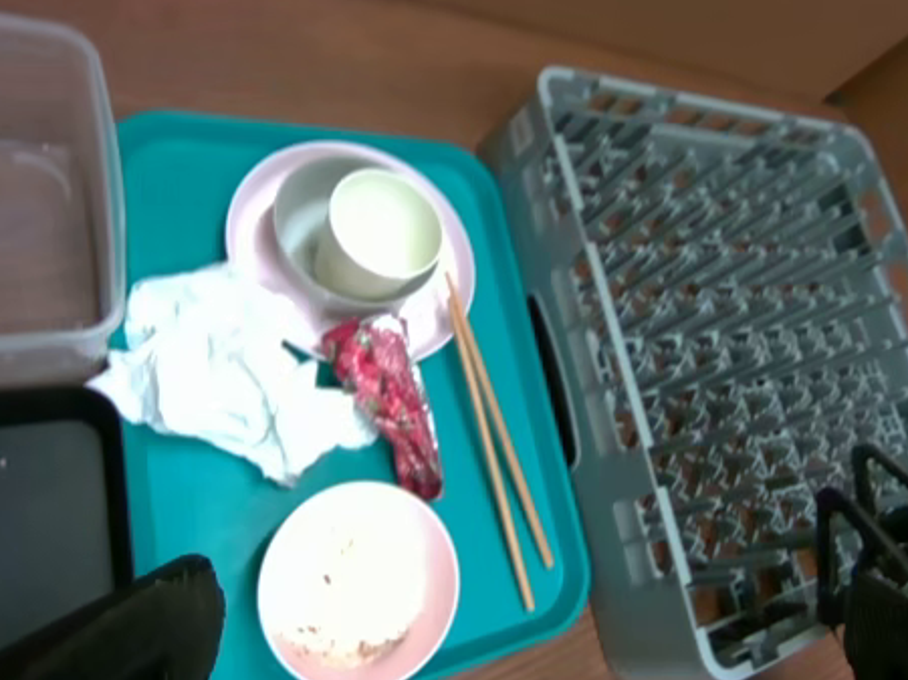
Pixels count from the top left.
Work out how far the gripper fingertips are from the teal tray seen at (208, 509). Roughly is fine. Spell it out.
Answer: Three hundred sixty-nine millimetres
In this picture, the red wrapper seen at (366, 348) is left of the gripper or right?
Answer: Left
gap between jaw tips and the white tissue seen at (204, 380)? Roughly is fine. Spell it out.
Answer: Three hundred fifty-four millimetres
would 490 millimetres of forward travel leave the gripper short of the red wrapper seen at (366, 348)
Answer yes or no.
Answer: No
